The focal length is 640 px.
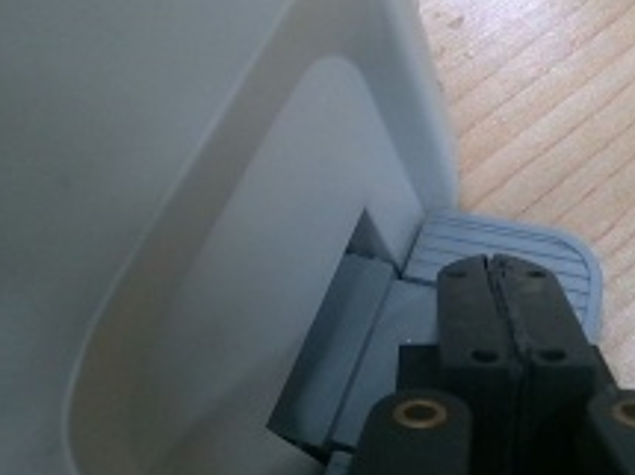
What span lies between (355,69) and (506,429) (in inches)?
2.18

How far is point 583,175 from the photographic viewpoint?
5.23 inches

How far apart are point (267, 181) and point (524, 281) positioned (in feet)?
0.129

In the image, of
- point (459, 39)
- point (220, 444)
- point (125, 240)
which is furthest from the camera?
point (459, 39)

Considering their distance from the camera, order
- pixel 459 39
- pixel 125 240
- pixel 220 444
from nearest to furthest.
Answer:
pixel 125 240 < pixel 220 444 < pixel 459 39

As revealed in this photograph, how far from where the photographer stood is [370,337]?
0.326 ft

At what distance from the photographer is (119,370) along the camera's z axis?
0.069 metres

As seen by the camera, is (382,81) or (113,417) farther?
(382,81)

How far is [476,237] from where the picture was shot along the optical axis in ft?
0.366

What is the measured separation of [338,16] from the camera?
8.6cm

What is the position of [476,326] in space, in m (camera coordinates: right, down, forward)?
(0.021, 0.011, 0.081)

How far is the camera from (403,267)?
4.39 inches

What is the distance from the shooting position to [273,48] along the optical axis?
0.076 meters

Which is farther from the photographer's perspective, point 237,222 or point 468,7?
point 468,7

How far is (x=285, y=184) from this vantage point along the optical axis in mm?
87

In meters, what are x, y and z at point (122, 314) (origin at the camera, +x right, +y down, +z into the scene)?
(-0.019, 0.008, 0.067)

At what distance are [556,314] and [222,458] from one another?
49mm

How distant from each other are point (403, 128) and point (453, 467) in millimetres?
67

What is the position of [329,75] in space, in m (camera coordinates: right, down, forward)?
(0.002, -0.022, 0.091)

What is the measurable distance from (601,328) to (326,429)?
5.6 centimetres

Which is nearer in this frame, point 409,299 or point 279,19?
point 279,19

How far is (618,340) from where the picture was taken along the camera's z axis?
111 mm

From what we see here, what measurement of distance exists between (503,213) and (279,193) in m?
0.067
